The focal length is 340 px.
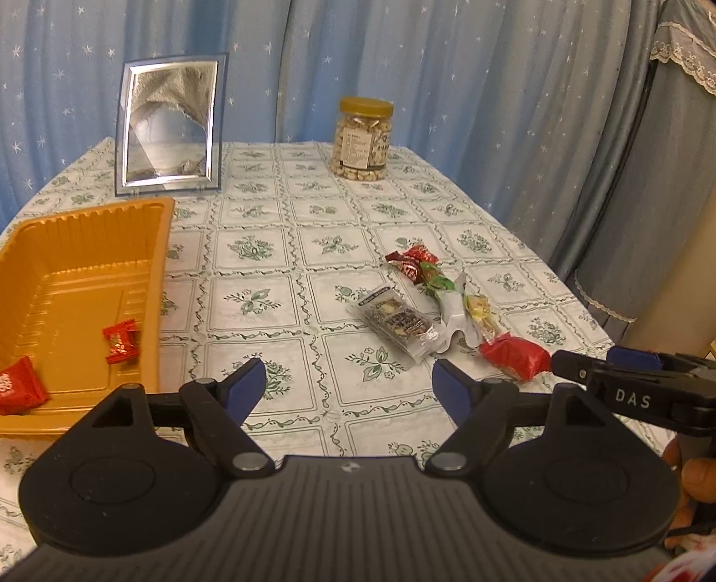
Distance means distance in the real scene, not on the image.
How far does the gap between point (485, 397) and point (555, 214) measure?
52.26 inches

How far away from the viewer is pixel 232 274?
1.108 ft

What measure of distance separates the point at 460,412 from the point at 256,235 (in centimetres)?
34.2

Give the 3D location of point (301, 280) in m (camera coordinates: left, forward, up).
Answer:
(0.059, 0.350, 0.011)

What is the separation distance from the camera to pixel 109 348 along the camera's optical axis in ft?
0.768

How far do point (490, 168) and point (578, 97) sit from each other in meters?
0.510

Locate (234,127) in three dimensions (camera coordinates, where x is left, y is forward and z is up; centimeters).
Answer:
(27.8, 66.6, 36.8)

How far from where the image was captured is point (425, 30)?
612 mm

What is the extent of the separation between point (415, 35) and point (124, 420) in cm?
86.5

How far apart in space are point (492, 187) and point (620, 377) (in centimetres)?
92.0

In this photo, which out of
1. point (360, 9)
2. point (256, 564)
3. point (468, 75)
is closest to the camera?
point (256, 564)

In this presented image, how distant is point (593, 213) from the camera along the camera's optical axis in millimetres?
1073

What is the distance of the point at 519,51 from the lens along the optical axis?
0.678m

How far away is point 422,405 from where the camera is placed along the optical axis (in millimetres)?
252

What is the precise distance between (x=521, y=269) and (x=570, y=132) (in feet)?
3.077

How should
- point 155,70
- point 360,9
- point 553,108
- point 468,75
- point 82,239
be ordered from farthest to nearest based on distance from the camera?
point 553,108 → point 468,75 → point 360,9 → point 155,70 → point 82,239

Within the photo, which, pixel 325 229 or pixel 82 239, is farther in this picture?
pixel 325 229

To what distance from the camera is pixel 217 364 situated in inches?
9.92

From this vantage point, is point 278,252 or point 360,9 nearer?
point 278,252

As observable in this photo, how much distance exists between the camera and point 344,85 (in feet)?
2.400

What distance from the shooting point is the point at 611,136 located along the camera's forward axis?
0.907 meters

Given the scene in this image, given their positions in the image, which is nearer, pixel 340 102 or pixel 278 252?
pixel 278 252

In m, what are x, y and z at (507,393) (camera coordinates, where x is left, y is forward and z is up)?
(-0.043, 0.089, -0.030)
